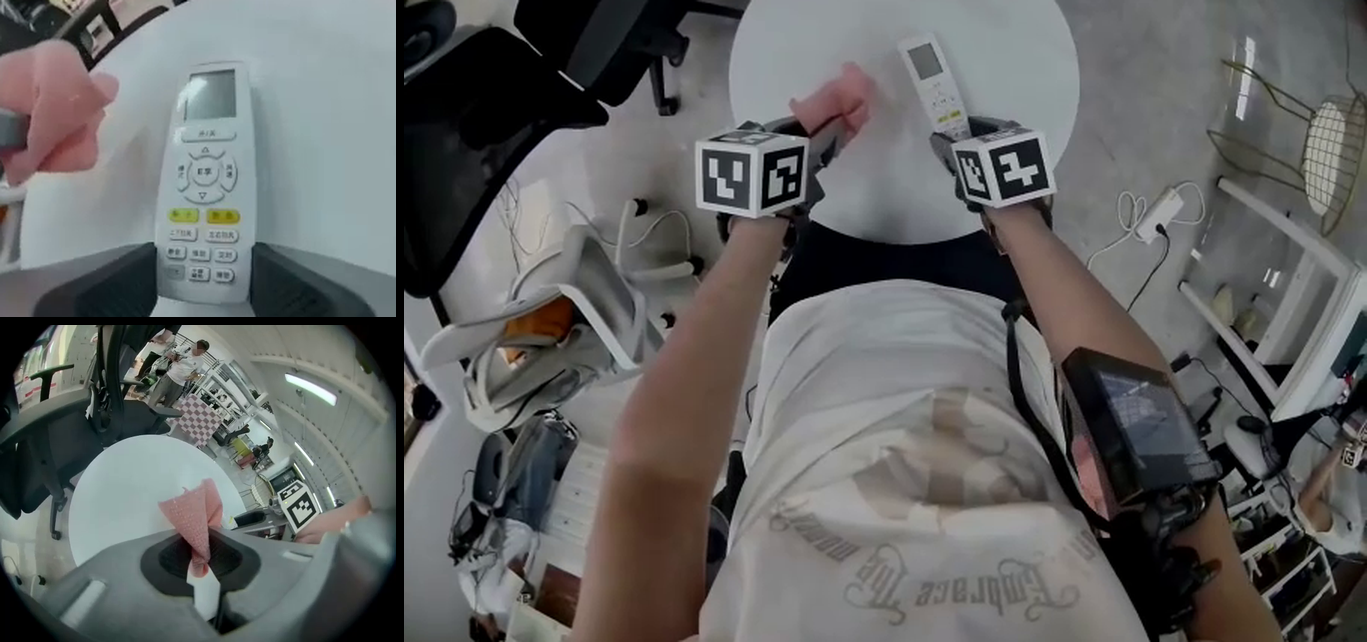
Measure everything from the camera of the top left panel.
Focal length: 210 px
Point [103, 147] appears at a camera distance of 21 centimetres.
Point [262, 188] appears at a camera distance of 13 centimetres.
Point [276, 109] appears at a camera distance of 15 centimetres.
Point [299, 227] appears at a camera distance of 11 centimetres.
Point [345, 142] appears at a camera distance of 12 centimetres.
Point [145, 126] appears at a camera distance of 20 centimetres.
